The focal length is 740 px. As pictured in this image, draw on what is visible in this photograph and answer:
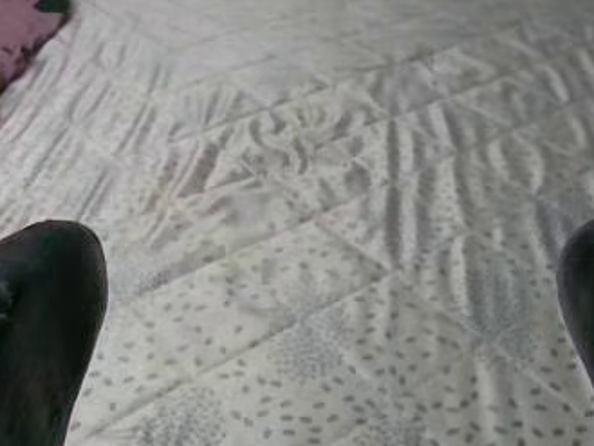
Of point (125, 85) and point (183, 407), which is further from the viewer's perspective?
point (125, 85)

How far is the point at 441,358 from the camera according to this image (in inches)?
21.39

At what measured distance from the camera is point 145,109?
817mm

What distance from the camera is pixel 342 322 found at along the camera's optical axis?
56.8cm

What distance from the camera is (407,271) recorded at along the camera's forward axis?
616mm

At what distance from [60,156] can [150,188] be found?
0.112 m

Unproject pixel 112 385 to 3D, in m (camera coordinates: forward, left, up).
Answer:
(0.516, 0.130, -0.114)

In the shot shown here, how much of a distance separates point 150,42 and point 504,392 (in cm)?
65.2

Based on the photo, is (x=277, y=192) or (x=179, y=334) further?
(x=277, y=192)

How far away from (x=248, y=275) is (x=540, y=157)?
1.146ft

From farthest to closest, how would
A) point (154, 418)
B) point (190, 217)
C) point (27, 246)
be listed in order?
point (190, 217)
point (154, 418)
point (27, 246)

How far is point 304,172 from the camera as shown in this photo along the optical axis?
0.726 m

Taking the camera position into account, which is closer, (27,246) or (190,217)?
(27,246)

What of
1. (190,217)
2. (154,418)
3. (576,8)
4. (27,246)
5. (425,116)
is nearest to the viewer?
(27,246)

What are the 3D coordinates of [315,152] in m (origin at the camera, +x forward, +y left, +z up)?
(0.757, -0.017, 0.072)

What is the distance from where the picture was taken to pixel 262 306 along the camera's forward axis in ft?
1.904

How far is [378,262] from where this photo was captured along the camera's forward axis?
0.624 m

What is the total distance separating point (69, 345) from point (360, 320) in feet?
1.609

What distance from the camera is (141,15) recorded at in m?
1.017

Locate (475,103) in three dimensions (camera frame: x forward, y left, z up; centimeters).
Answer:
(84.8, -20.5, 13.7)

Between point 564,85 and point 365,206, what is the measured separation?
0.366 meters

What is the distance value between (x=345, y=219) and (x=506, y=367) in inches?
7.98

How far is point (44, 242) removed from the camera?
3.45 inches
